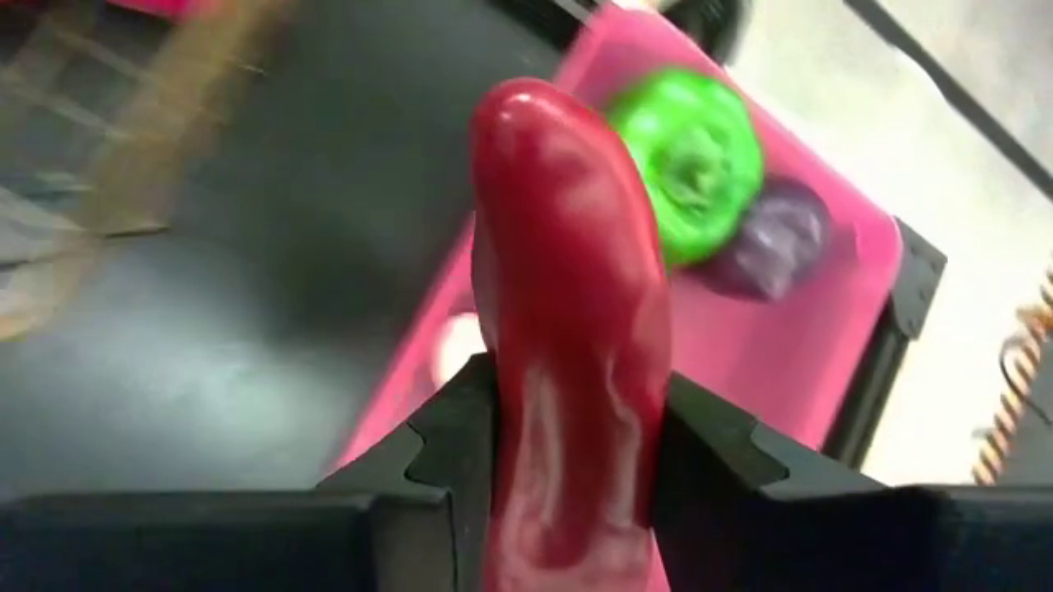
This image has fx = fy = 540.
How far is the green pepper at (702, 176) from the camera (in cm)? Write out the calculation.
True span ≈ 7.3 cm
Edge pixels: (659, 71), (729, 239)
Span in the image = √((729 - 659)² + (239 - 71)²) = 182 px
Depth = focal length × true span / span in the image = 540 × 7.3 / 182 = 21.7 cm
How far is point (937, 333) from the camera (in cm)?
35.8
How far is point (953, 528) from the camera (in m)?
0.035
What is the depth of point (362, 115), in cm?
24.1
